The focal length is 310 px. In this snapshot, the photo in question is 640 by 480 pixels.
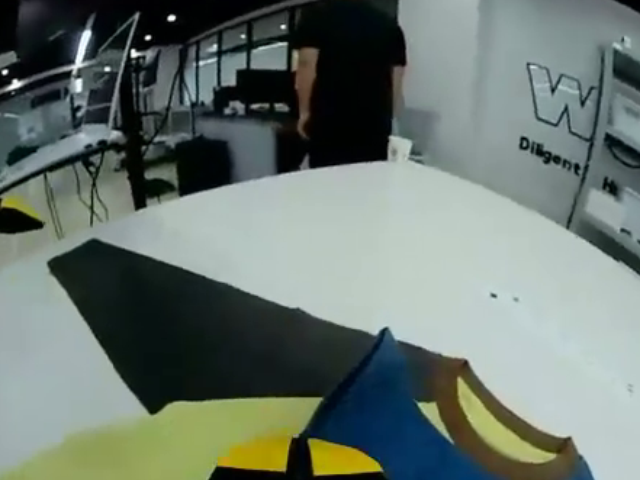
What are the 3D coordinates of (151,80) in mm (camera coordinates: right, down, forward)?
(-1474, -1568, 2267)

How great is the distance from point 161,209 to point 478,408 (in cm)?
49.8

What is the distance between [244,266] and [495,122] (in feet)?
8.14

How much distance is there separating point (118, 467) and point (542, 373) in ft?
1.13

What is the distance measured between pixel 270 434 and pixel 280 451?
0.276ft

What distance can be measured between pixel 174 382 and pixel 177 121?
531.2 cm

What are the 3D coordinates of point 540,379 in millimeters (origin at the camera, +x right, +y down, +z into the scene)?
(206, 113, 206)

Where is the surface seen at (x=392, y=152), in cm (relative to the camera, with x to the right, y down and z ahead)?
(21.0, -25.7, 85.4)

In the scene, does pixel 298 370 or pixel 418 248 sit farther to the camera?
pixel 418 248

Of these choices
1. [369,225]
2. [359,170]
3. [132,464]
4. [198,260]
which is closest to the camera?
[132,464]

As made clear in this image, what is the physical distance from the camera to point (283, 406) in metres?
0.17

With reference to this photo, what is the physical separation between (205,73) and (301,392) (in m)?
6.39

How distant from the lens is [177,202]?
48.5 centimetres

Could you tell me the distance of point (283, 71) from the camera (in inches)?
102.38

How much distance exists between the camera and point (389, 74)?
123.1cm

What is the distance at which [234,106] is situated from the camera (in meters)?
2.33

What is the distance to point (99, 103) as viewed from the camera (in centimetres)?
46.9

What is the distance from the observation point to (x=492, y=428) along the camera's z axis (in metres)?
0.16

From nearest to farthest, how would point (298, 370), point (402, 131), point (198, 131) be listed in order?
point (298, 370) < point (402, 131) < point (198, 131)

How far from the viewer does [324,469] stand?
7.1 centimetres

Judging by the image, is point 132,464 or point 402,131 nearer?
point 132,464

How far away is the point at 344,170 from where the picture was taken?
73.7 cm

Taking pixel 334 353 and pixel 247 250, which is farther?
pixel 247 250
